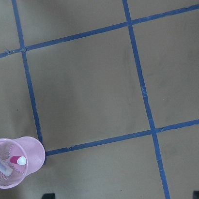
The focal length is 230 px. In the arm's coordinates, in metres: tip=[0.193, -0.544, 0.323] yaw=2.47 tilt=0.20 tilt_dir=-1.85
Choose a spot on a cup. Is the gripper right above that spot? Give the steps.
Cup: at (29, 145)
Going straight down, the gripper lands at: (124, 153)
Error right in the picture ≈ -0.186 m
Error up in the picture ≈ 0.027 m
Picture right, in the arm's axes = (cos(yaw), sin(yaw)) = (cos(2.47), sin(2.47)) = (-0.783, 0.622)
Picture up, in the arm's axes = (-sin(yaw), cos(yaw)) = (-0.622, -0.783)
Move = error right × picture right + error up × picture up = -0.186 × (-0.783, 0.622) + 0.027 × (-0.622, -0.783) = (0.129, -0.137) m
New position = tip + move = (0.193, -0.544) + (0.129, -0.137) = (0.322, -0.681) m
Length of the move = √(0.129² + (-0.137)²) = 0.188 m
Lined up (within 0.02 m)? 0.188 ≥ 0.02, so no
